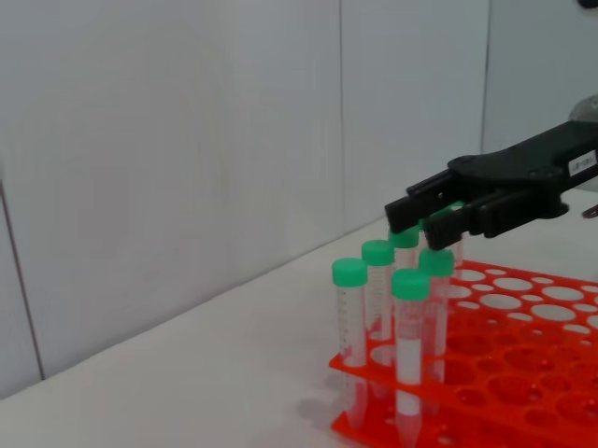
The distance from the camera to the point at column 181, row 236 is 51.5 cm.
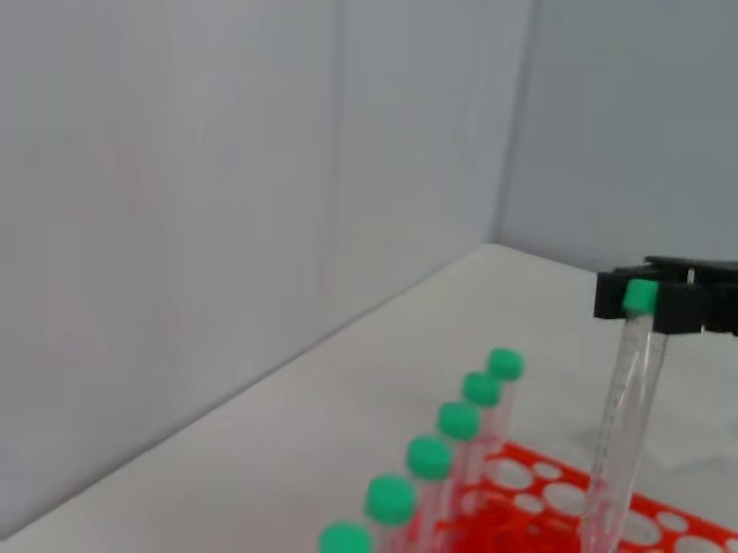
The distance from the camera to the point at column 196, row 48 is 40.1 cm.
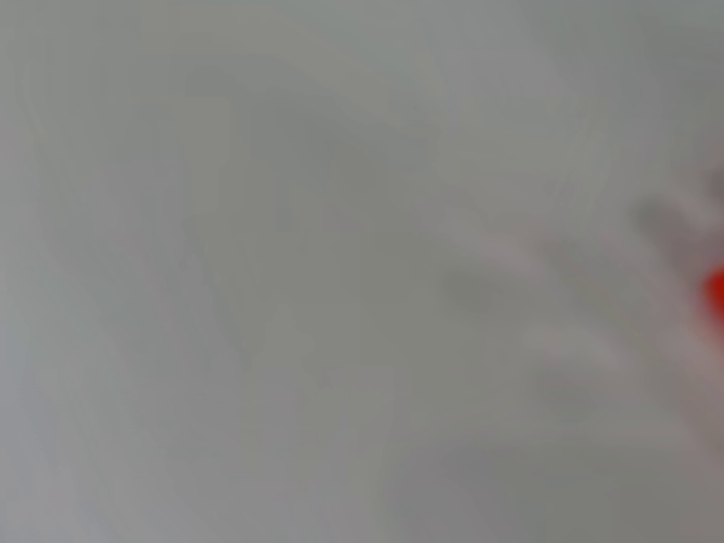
The distance from the camera to the point at column 234, row 457 is 30.4 cm.
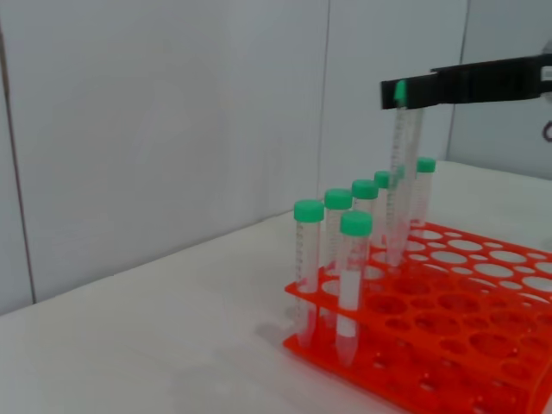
The distance from the camera to the point at column 125, row 78 is 47.0 cm.
